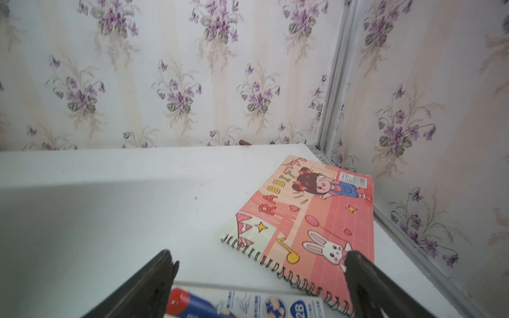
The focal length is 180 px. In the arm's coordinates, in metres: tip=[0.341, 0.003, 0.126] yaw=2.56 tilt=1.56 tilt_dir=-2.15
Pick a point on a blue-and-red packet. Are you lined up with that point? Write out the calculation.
Blue-and-red packet: at (248, 305)
Going straight down, the gripper lands: below the picture
Gap right in the picture ≈ -0.005 m
Gap up in the picture ≈ 0.033 m
Picture right, in the arm's axes = (cos(yaw), sin(yaw)) = (cos(2.56), sin(2.56)) = (-0.836, 0.549)
Picture up, in the arm's axes = (-sin(yaw), cos(yaw)) = (-0.549, -0.836)
Move = gap right * picture right + gap up * picture up = -0.005 * (-0.836, 0.549) + 0.033 * (-0.549, -0.836) = (-0.014, -0.030) m
Goal = tip + move = (0.341, 0.003) + (-0.014, -0.030) = (0.327, -0.027) m
Distance to move = sqrt((-0.014)^2 + (-0.030)^2) = 0.033 m
Lined up (within 0.02 m)? 0.033 >= 0.02, so no
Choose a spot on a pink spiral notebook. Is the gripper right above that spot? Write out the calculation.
Pink spiral notebook: at (317, 220)
Going straight down, the gripper lands: below the picture
Gap right in the picture ≈ 0.097 m
Gap up in the picture ≈ 0.145 m
Picture right, in the arm's axes = (cos(yaw), sin(yaw)) = (cos(2.56), sin(2.56)) = (-0.836, 0.549)
Picture up, in the arm's axes = (-sin(yaw), cos(yaw)) = (-0.549, -0.836)
Move = gap right * picture right + gap up * picture up = 0.097 * (-0.836, 0.549) + 0.145 * (-0.549, -0.836) = (-0.161, -0.068) m
Goal = tip + move = (0.341, 0.003) + (-0.161, -0.068) = (0.180, -0.065) m
Distance to move = sqrt((-0.161)^2 + (-0.068)^2) = 0.175 m
Lined up (within 0.02 m)? 0.175 >= 0.02, so no
